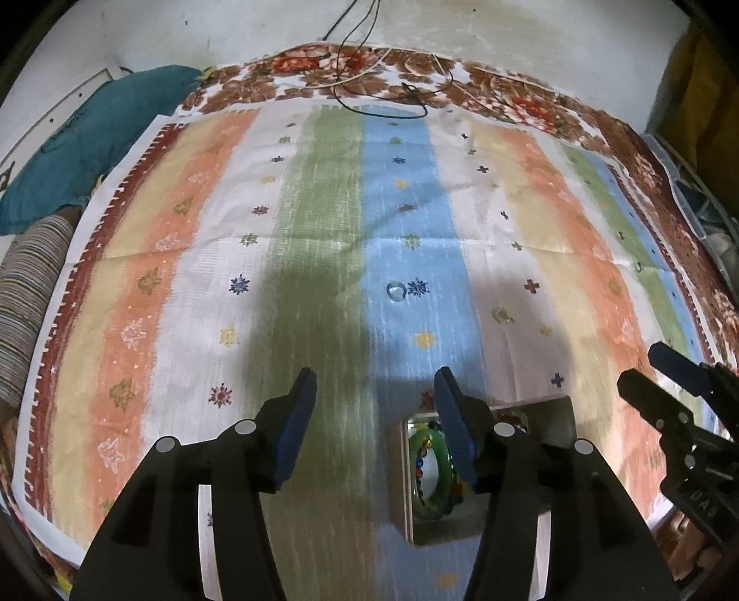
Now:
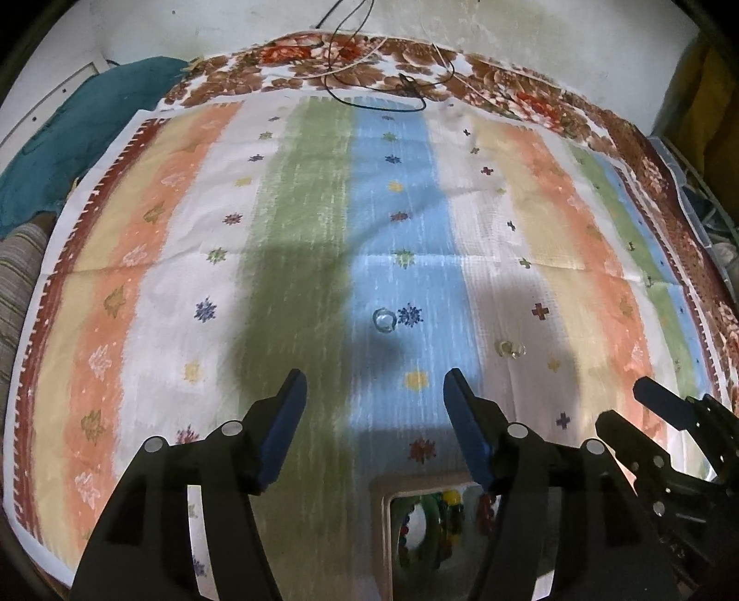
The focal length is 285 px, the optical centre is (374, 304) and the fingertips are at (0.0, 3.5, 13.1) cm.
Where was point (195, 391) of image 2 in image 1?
[230, 353]
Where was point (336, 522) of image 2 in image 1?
[357, 465]
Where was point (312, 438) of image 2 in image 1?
[336, 386]
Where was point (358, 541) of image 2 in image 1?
[377, 484]
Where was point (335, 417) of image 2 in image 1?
[356, 369]
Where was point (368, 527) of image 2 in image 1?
[386, 470]
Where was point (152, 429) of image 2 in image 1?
[184, 390]
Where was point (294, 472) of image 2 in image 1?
[320, 417]
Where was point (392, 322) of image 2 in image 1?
[403, 293]
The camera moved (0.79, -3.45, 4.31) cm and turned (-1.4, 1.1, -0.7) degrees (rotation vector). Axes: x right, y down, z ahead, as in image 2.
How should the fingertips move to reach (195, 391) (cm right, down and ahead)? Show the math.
Same point in image 1: (230, 353)
Lens distortion: too large to triangulate
Depth by eye ≈ 19.1 cm
Right of the camera ≈ -14.6 cm
Down from the camera ≈ 7.1 cm
From the fingertips = (right, down, depth) − fingertips = (-14.6, 7.1, 19.1) − (0.0, 3.5, 13.1) = (-14.6, 3.6, 6.0) cm
Between the fingers? no
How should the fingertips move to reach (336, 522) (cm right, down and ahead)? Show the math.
Same point in image 1: (357, 465)
Lens distortion: too large to triangulate
Depth by eye ≈ 16.1 cm
Right of the camera ≈ -2.8 cm
Down from the camera ≈ 15.8 cm
From the fingertips = (right, down, depth) − fingertips = (-2.8, 15.8, 16.1) − (0.0, 3.5, 13.1) = (-2.8, 12.3, 3.0) cm
Between the fingers? no
